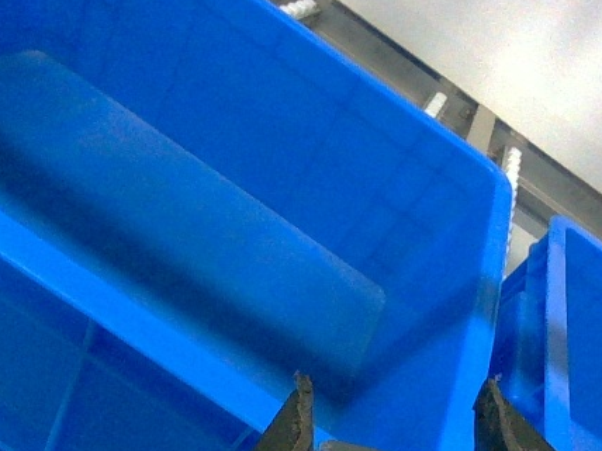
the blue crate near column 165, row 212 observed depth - 48.3 cm
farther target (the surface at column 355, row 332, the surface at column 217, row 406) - The surface at column 355, row 332
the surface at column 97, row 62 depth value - 51.9 cm
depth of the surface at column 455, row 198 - 45.3 cm
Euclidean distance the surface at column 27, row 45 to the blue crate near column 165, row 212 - 20.3 cm
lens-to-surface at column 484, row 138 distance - 94.7 cm
